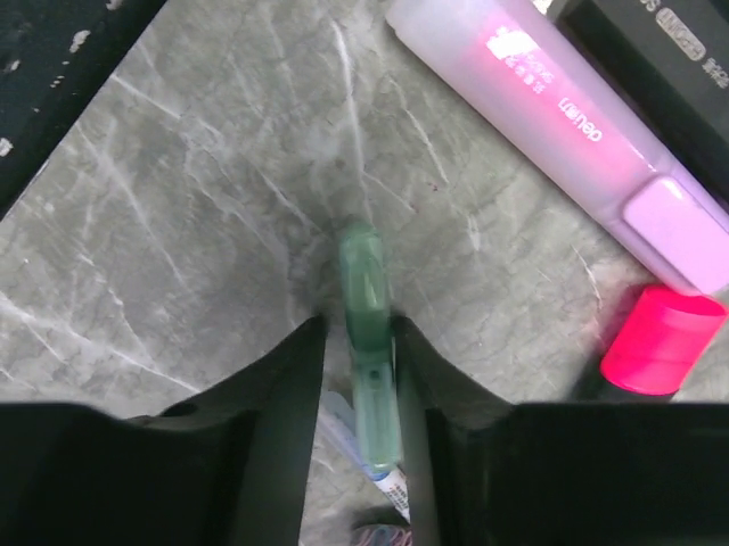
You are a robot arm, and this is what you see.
**Give me the range from the camera to the green pen at (365, 284). Roughly is fine. Tell me briefly.**
The green pen at (365, 284) lies at roughly 13 cm from the camera.

**Give me the range from the camera to the table at (171, 205). Roughly is fine. Tell me briefly.**
The table at (171, 205) lies at roughly 13 cm from the camera.

**Give me the range from the camera to the pink cap at (661, 341). Roughly is fine. Tell me briefly.**
The pink cap at (661, 341) lies at roughly 13 cm from the camera.

